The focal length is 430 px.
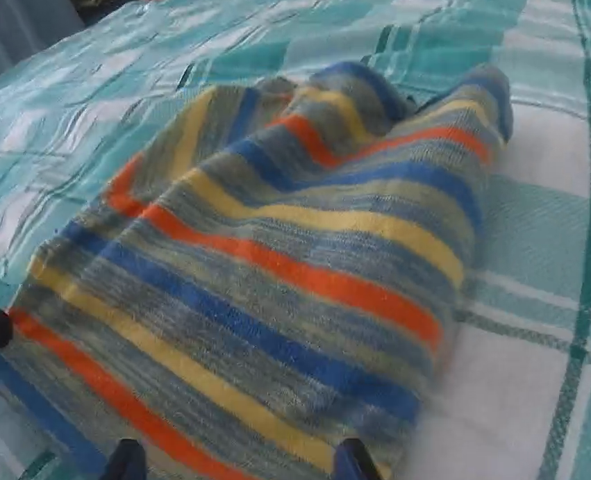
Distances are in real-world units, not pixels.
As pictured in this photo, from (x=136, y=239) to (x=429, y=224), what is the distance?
0.416 feet

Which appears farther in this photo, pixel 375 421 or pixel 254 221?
pixel 254 221

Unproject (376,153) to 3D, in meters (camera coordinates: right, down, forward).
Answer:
(0.038, -0.041, 0.196)

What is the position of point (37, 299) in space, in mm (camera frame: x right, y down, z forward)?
(-124, 24, 179)

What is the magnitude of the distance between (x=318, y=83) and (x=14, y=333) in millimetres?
208

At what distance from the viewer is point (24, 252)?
24.8 cm

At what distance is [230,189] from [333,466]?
13.3 cm

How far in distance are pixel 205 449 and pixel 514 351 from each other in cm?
11.1

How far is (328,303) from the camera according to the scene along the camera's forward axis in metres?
0.14

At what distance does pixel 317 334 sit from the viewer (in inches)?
5.41

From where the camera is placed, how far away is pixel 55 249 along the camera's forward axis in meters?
0.19

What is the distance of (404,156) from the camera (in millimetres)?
172

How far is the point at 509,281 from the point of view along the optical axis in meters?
0.15

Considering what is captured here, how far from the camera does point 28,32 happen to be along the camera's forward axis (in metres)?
1.47

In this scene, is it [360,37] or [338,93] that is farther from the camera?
[360,37]

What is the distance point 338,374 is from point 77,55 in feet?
2.96

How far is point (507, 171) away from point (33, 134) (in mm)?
438

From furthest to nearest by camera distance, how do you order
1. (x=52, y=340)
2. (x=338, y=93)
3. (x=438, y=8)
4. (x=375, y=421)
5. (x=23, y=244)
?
(x=438, y=8) > (x=23, y=244) > (x=338, y=93) > (x=52, y=340) > (x=375, y=421)

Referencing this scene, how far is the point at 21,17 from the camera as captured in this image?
1423 mm

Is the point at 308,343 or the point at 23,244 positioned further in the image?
the point at 23,244

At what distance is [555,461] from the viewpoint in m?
0.10

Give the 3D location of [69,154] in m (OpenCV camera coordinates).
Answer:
(-0.191, -0.084, 0.332)

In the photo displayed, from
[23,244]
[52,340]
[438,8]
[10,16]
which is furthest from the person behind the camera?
[10,16]
